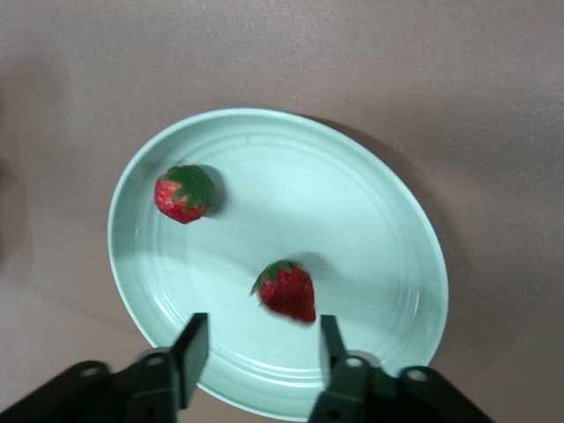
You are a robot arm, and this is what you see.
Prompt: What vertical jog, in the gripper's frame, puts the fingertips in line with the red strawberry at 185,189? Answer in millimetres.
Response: 74 mm up

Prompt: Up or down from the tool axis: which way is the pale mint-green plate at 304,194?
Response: up

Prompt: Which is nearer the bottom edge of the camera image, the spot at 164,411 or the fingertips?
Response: the spot at 164,411

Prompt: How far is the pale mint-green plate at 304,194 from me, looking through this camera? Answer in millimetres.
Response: 189 mm

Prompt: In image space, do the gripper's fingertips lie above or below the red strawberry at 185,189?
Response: below

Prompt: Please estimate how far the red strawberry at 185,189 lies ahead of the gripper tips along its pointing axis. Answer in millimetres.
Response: 23 mm

